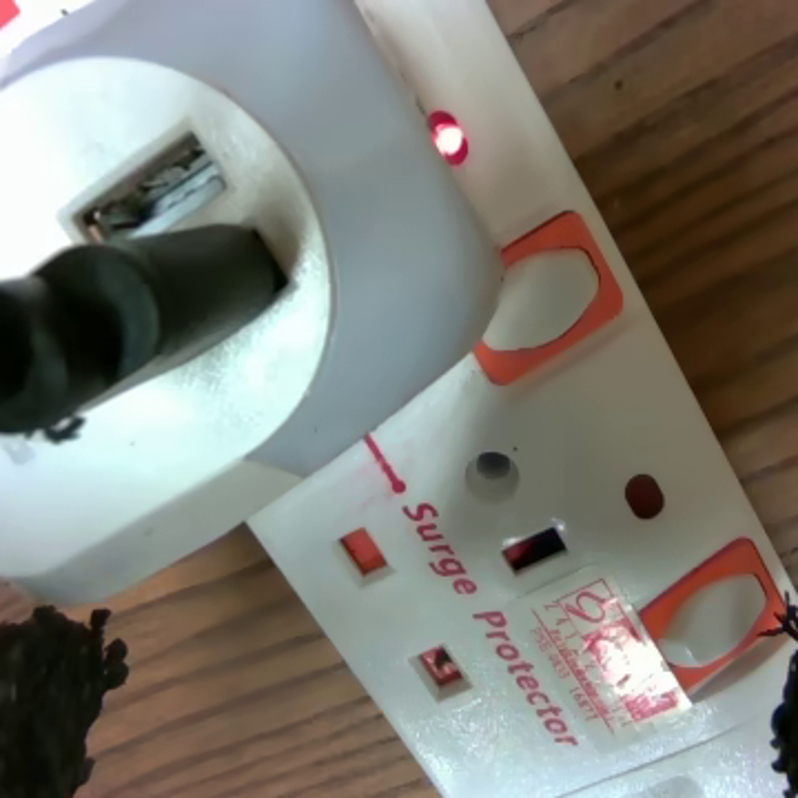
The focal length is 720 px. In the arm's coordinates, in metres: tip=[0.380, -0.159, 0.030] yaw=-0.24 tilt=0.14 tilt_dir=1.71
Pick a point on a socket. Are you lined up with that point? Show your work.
Socket: at (588, 510)
Spot straight below the gripper: (451, 609)
Offset right in the image ≈ 0.019 m
Offset up in the image ≈ 0.017 m
Image right, in the arm's axes = (cos(yaw), sin(yaw)) = (cos(-0.24), sin(-0.24)) = (0.971, -0.238)
Image up, in the arm's axes = (-sin(yaw), cos(yaw)) = (0.238, 0.971)
Move = offset right * image right + offset up * image up = 0.019 * (0.971, -0.238) + 0.017 * (0.238, 0.971) = (0.022, 0.012) m
Target = tip + move = (0.380, -0.159) + (0.022, 0.012) = (0.402, -0.147) m
Distance to move = sqrt(0.022^2 + 0.012^2) = 0.025 m
Lined up (within 0.02 m)? 0.025 >= 0.02, so no
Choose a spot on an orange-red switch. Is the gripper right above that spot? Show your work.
Orange-red switch: at (721, 615)
Spot straight below the gripper: (451, 609)
Offset right in the image ≈ 0.039 m
Offset up in the image ≈ 0.000 m
Image right, in the arm's axes = (cos(yaw), sin(yaw)) = (cos(-0.24), sin(-0.24)) = (0.971, -0.238)
Image up, in the arm's axes = (-sin(yaw), cos(yaw)) = (0.238, 0.971)
Move = offset right * image right + offset up * image up = 0.039 * (0.971, -0.238) + 0.000 * (0.238, 0.971) = (0.038, -0.009) m
Target = tip + move = (0.380, -0.159) + (0.038, -0.009) = (0.418, -0.168) m
Distance to move = sqrt(0.038^2 + (-0.009)^2) = 0.039 m
Lined up (within 0.02 m)? 0.039 >= 0.02, so no
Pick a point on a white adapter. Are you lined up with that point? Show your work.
White adapter: at (238, 167)
Spot straight below the gripper: (451, 609)
Offset right in the image ≈ -0.016 m
Offset up in the image ≈ 0.062 m
Image right, in the arm's axes = (cos(yaw), sin(yaw)) = (cos(-0.24), sin(-0.24)) = (0.971, -0.238)
Image up, in the arm's axes = (-sin(yaw), cos(yaw)) = (0.238, 0.971)
Move = offset right * image right + offset up * image up = -0.016 * (0.971, -0.238) + 0.062 * (0.238, 0.971) = (-0.001, 0.064) m
Target = tip + move = (0.380, -0.159) + (-0.001, 0.064) = (0.379, -0.095) m
Distance to move = sqrt((-0.001)^2 + 0.064^2) = 0.064 m
Lined up (within 0.02 m)? 0.064 >= 0.02, so no
